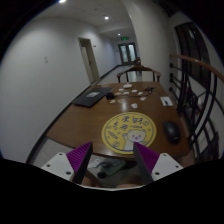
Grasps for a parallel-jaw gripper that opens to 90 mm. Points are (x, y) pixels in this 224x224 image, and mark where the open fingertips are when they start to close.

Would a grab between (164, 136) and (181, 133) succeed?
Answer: Yes

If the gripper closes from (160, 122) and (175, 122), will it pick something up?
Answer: No

